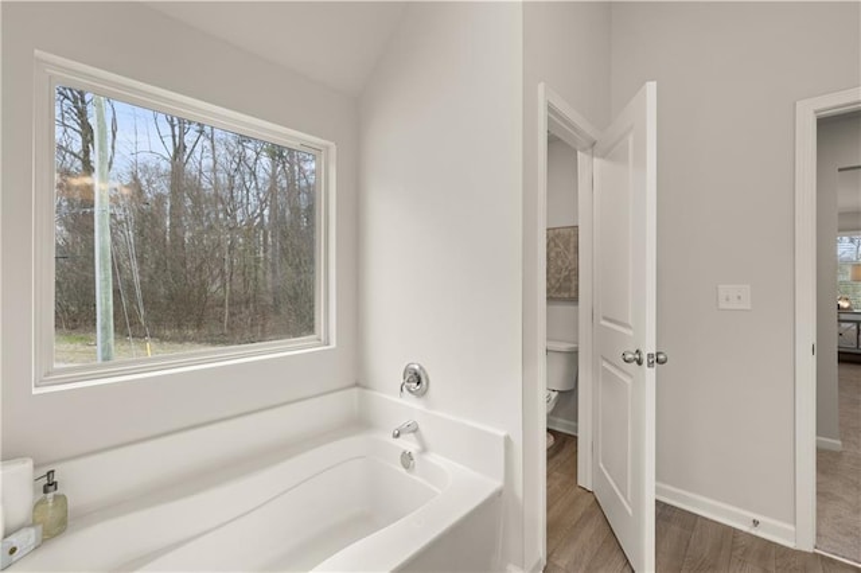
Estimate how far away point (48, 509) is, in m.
1.121
